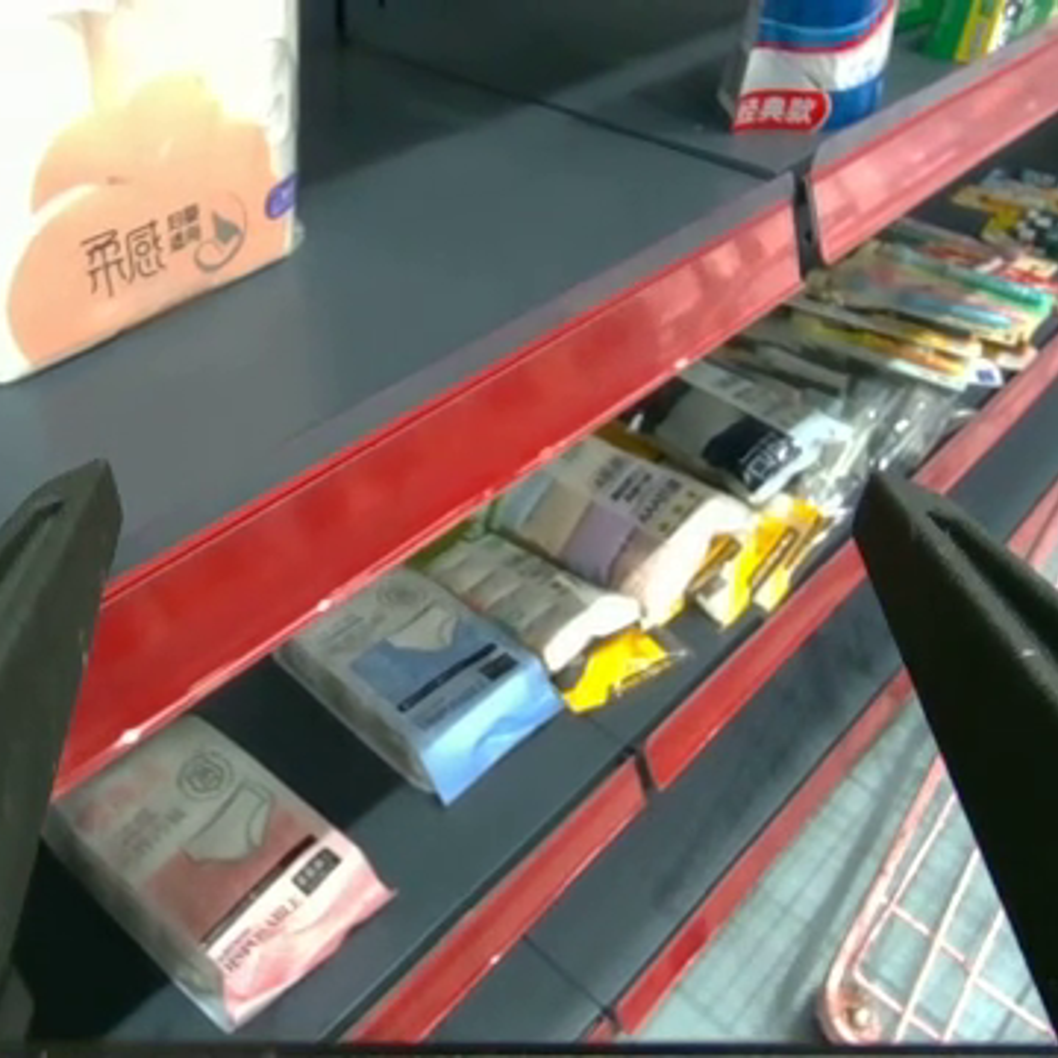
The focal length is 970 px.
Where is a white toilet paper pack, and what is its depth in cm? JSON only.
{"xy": [224, 871], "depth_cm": 60.7}
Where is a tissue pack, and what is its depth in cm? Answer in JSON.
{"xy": [42, 145], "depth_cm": 27.4}
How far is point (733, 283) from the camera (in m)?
0.403
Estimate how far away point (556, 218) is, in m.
0.393
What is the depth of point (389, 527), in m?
0.307
